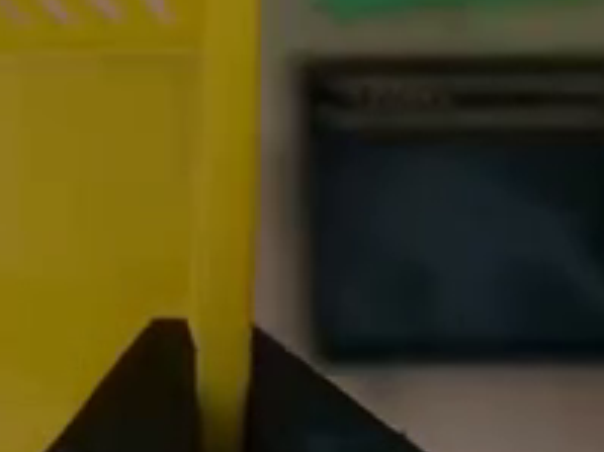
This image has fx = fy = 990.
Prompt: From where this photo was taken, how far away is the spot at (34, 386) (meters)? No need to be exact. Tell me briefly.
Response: 0.16m, roughly.

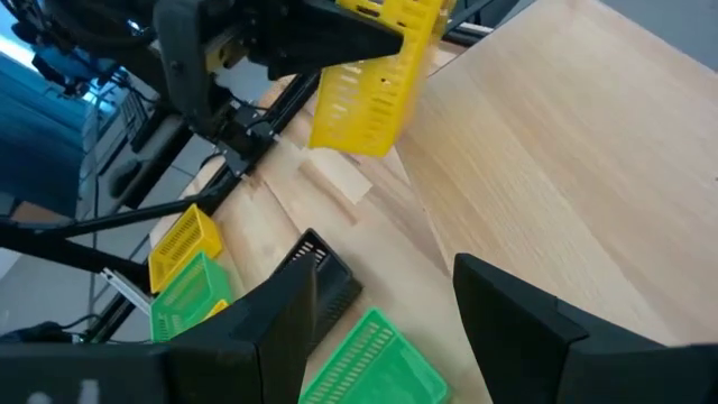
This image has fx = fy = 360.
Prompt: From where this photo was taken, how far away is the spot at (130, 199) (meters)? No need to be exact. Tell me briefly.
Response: 0.94m, roughly.

